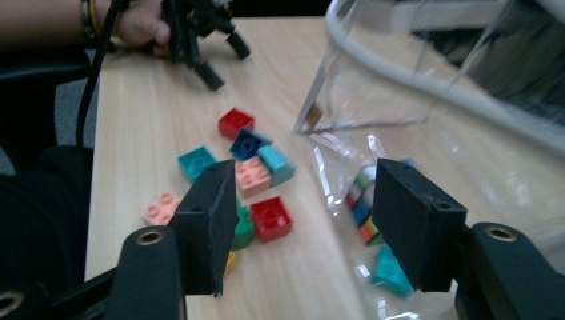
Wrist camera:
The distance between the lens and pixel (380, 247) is 28 cm.
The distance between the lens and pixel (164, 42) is 36 cm.
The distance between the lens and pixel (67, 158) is 36 cm.
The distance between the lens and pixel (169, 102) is 38 cm.
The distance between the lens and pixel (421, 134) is 40 cm.
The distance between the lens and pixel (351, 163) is 35 cm.
